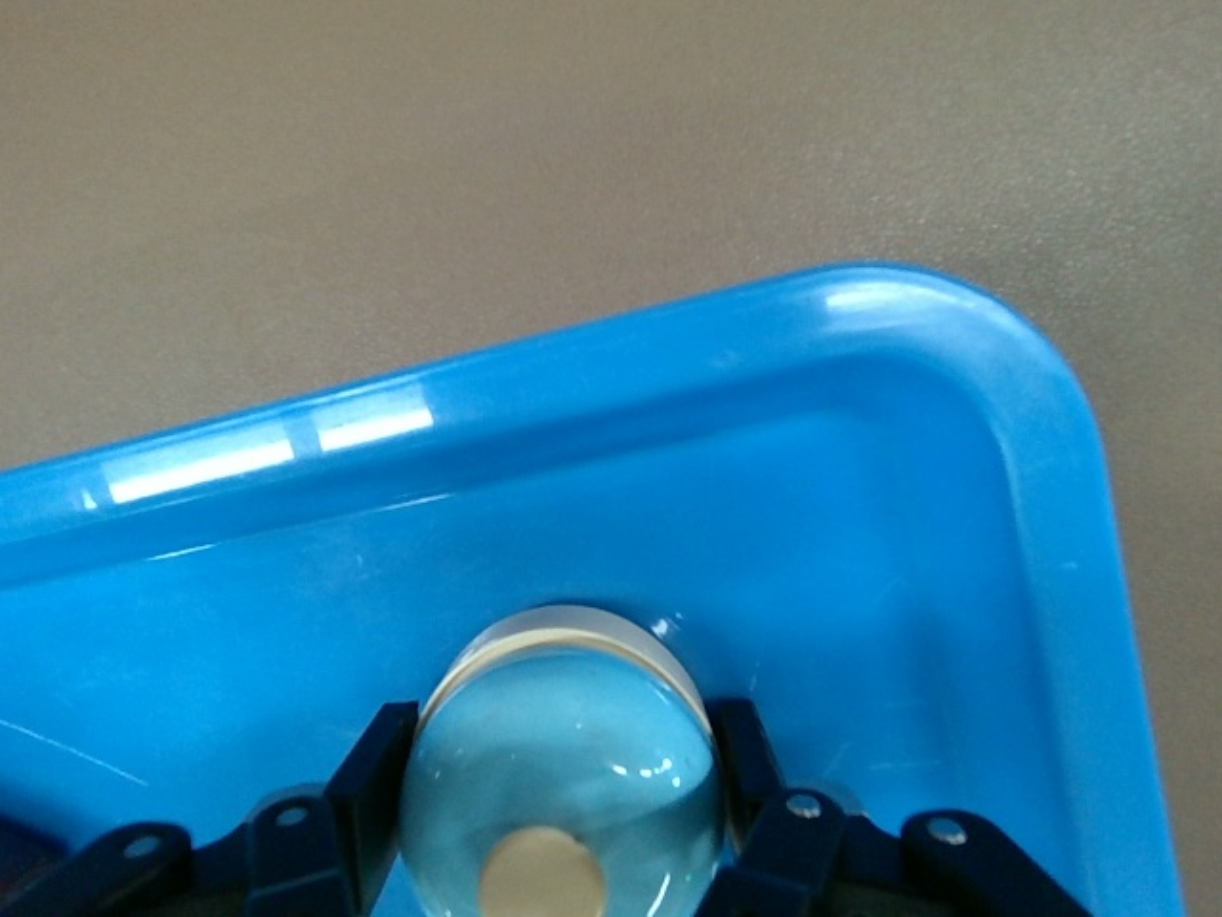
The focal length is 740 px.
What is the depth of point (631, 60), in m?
0.144
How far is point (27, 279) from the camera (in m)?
0.170
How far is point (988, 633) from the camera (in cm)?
12.8
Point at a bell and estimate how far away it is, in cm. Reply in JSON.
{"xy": [564, 755], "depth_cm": 11.8}
